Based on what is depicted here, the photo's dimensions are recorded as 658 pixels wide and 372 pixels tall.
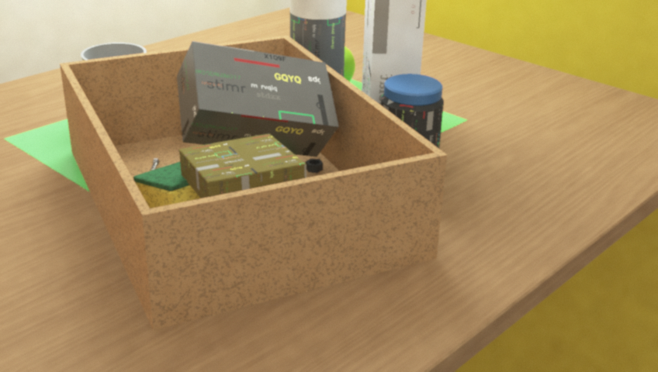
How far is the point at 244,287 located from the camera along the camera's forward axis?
2.547 ft

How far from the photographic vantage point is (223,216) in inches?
28.83

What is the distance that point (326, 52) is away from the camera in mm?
1119

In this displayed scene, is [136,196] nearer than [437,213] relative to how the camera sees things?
Yes

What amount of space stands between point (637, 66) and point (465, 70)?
26.6cm

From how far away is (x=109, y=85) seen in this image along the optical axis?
41.11 inches

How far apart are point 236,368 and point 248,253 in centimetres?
10.7

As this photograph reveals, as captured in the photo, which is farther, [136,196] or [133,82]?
[133,82]

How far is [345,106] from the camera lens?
983 millimetres

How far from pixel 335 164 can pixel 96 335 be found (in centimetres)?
40.0

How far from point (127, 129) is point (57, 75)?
0.302m

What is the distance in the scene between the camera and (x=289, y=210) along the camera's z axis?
2.493 ft

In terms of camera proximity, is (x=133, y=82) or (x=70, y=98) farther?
(x=133, y=82)

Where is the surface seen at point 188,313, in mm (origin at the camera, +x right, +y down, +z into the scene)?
(-129, 117, 762)

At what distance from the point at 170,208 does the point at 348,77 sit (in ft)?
1.984

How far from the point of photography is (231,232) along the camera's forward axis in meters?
0.743

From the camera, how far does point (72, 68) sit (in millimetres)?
1014

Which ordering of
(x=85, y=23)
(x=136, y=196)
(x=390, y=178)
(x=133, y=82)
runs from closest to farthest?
(x=136, y=196)
(x=390, y=178)
(x=133, y=82)
(x=85, y=23)

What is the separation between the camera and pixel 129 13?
1.488 m

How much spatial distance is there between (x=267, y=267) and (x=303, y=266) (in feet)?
0.126

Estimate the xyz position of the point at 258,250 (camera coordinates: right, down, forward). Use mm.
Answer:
(-65, 59, 765)

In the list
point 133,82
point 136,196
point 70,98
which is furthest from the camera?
point 133,82

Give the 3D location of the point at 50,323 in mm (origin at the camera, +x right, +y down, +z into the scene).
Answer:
(-254, 125, 759)
